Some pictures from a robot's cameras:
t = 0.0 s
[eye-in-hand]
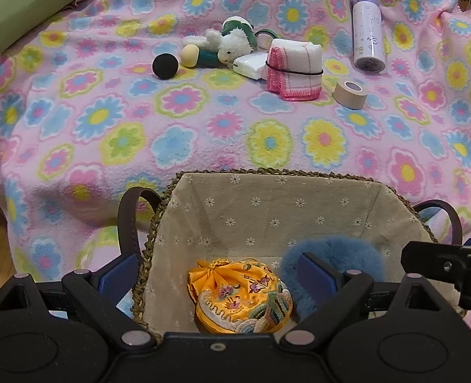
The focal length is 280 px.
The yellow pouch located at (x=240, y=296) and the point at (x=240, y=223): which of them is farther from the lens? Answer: the point at (x=240, y=223)
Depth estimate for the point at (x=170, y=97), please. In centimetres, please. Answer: 33.7cm
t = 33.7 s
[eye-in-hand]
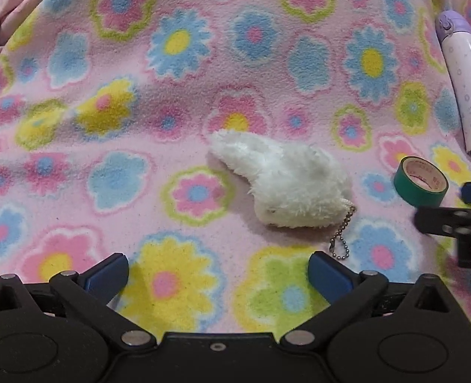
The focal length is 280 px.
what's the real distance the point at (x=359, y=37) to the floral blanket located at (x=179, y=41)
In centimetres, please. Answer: 17.2cm
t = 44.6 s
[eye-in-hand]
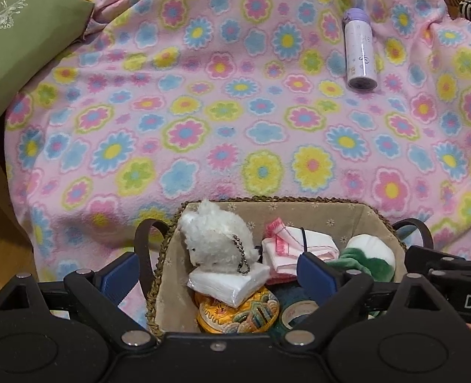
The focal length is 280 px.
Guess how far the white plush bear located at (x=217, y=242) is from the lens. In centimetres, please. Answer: 21.2cm
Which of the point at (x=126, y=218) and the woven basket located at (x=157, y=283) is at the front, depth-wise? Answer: the woven basket located at (x=157, y=283)
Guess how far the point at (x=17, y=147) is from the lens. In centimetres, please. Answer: 36.1cm
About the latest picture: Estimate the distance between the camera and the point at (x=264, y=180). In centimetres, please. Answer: 32.7cm
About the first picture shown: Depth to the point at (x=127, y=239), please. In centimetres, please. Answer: 15.8cm
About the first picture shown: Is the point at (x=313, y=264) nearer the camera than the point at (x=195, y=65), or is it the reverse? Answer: the point at (x=313, y=264)
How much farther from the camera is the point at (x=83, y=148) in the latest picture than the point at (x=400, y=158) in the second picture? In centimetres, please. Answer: 14.2cm
